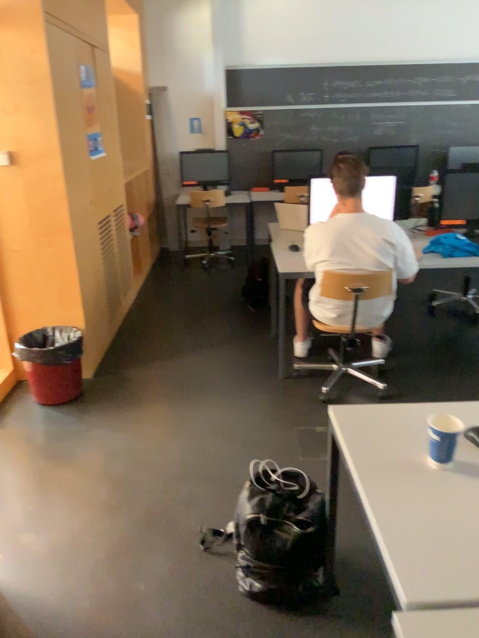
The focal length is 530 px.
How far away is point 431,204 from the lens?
3742 mm

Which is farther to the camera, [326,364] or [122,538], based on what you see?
[326,364]

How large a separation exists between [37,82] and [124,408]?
6.12 ft

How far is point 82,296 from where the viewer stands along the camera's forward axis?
329 cm

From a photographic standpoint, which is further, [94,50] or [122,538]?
[94,50]

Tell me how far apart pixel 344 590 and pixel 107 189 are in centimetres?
323

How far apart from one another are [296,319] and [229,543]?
1851 mm

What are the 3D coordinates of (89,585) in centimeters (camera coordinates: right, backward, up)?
(-53, -188, -97)

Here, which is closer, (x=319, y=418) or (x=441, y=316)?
(x=319, y=418)

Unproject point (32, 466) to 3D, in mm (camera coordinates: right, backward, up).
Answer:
(-987, -2545, -738)

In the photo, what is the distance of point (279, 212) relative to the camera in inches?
159

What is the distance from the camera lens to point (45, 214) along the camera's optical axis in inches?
122

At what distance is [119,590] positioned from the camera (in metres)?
1.86

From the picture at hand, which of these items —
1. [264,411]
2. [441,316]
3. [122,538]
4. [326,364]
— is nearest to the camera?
[122,538]

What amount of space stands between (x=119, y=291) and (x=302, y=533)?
3069 millimetres

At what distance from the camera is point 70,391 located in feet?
10.2

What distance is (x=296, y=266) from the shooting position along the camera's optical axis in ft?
10.1

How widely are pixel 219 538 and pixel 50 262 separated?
6.46 feet

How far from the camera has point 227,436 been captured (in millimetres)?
2750

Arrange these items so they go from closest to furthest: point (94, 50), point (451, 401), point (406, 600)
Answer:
1. point (406, 600)
2. point (451, 401)
3. point (94, 50)

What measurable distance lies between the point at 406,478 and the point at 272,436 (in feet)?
4.97

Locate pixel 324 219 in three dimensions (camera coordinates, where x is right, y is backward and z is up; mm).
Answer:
(475, -2943, 514)

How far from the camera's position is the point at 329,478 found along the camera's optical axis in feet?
6.05
